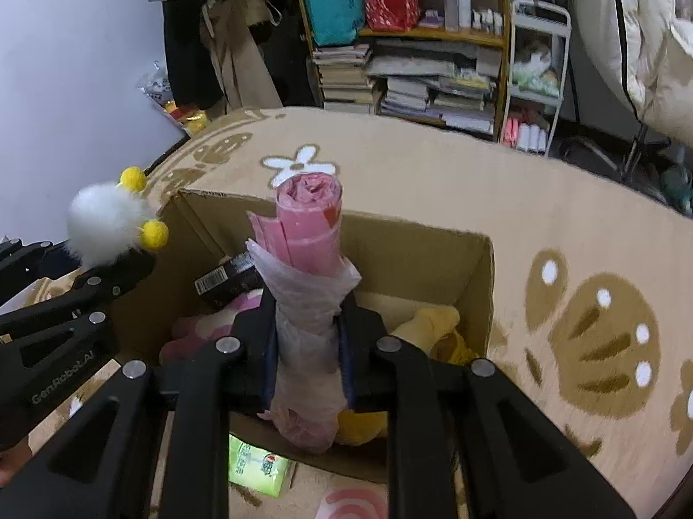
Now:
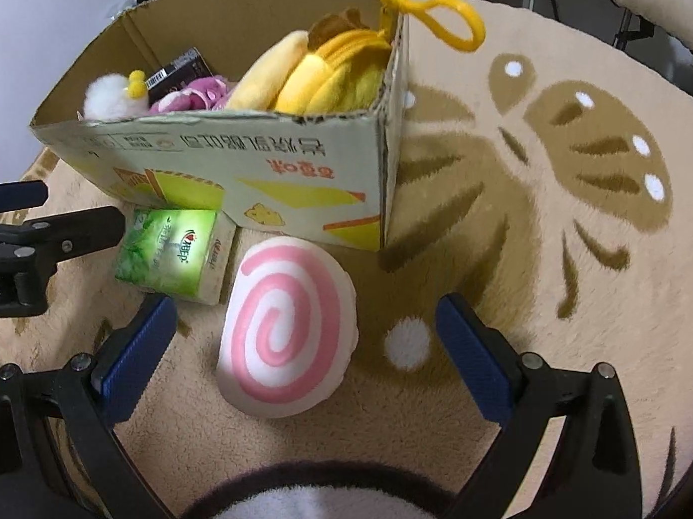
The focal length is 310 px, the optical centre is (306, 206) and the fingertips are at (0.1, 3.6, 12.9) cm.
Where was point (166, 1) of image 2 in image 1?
[229, 201]
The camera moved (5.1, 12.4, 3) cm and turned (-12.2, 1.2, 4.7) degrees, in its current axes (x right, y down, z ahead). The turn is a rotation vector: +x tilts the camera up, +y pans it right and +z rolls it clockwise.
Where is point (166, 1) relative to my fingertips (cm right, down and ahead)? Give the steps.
Match in image 1: (229, 201)
Lens distortion: too large to triangulate
Depth ~ 19.7 cm
Right of the camera ~ -11.7 cm
Down from the camera ~ -17.1 cm
From the fingertips = (right, down, depth) - fingertips = (-11.7, -17.1, 19.7) - (0.1, 3.6, 12.9) = (-11.8, -20.7, 6.8) cm
Is that point where the fingertips would close? no
